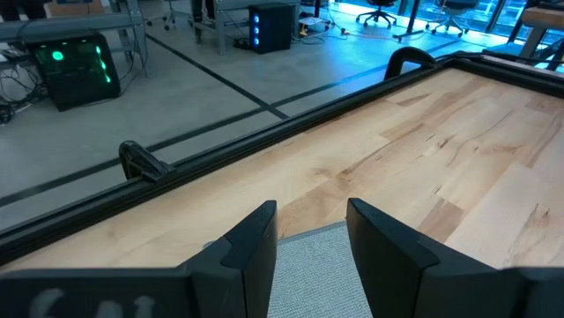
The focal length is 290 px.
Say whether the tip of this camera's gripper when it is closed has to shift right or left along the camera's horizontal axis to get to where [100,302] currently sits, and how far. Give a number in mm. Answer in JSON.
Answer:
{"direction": "left", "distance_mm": 34}

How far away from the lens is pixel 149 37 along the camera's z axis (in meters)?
3.87

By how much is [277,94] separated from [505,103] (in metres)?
2.12

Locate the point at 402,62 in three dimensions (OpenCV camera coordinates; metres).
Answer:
(0.267, -0.226, 0.645)

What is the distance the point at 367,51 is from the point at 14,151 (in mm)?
3576

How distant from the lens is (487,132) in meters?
0.45

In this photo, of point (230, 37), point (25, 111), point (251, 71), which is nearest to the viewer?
point (25, 111)

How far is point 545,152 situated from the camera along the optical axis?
0.41m

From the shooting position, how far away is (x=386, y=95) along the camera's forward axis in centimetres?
53.5

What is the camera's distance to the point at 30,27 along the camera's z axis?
1.96 meters

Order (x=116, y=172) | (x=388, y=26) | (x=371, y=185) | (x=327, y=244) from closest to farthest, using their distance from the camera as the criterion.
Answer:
(x=327, y=244), (x=371, y=185), (x=116, y=172), (x=388, y=26)

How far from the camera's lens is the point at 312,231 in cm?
26.5

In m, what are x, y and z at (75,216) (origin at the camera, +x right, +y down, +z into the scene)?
(-0.193, 0.051, 0.260)

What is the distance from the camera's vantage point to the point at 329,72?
3.00m

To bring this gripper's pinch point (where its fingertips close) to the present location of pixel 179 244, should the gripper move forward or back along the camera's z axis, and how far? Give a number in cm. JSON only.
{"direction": "forward", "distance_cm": 14.3}

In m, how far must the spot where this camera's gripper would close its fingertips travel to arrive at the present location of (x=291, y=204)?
0.19

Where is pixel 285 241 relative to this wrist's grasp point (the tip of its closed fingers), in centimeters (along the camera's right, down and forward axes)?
(-0.9, 5.2, 14.4)

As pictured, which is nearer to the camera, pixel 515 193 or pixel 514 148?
pixel 515 193

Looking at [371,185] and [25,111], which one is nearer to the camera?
[371,185]

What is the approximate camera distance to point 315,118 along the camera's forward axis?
436 mm

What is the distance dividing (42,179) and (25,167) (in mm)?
190

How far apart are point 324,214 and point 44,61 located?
8.414 feet

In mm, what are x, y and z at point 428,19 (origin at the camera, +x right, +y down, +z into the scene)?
(2386, -2349, 4689)

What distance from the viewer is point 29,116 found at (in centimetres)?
205.8

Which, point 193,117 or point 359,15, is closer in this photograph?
point 193,117

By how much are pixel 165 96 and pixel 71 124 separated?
70.8 cm

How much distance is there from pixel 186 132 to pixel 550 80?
186.6 cm
